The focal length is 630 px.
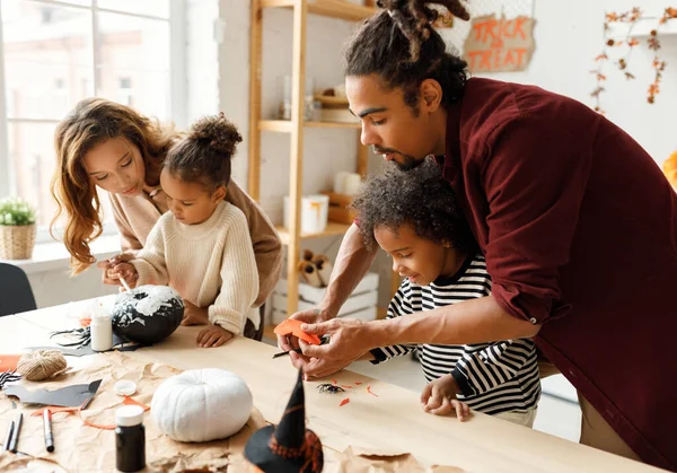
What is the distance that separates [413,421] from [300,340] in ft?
0.94

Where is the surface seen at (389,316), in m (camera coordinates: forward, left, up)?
(1.50, -0.12, -0.19)

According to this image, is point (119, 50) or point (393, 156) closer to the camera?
point (393, 156)

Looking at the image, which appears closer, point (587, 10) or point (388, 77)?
point (388, 77)

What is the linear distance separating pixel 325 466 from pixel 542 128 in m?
0.64

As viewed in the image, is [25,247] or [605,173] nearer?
[605,173]

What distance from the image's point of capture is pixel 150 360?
1380mm

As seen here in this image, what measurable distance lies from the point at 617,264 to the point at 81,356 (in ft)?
3.70

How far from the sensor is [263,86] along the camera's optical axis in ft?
9.82

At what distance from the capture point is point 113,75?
265 cm

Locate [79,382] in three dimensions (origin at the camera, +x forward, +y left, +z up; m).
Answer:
(1.27, 0.52, -0.29)

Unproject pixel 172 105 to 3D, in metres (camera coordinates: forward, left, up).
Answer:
(2.85, 0.76, 0.59)

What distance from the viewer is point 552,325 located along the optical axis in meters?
1.17

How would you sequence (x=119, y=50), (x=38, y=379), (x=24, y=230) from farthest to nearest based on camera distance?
(x=119, y=50) → (x=24, y=230) → (x=38, y=379)

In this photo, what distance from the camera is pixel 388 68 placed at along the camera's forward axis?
43.1 inches

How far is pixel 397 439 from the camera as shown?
1077 mm

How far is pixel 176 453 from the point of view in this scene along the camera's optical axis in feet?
3.34

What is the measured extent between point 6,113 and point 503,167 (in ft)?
6.66

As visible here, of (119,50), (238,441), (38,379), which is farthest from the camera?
(119,50)

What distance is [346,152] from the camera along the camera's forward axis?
11.6ft

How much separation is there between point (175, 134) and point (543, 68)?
1.99m

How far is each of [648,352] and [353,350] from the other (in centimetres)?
54

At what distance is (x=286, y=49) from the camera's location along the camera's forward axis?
3.06m
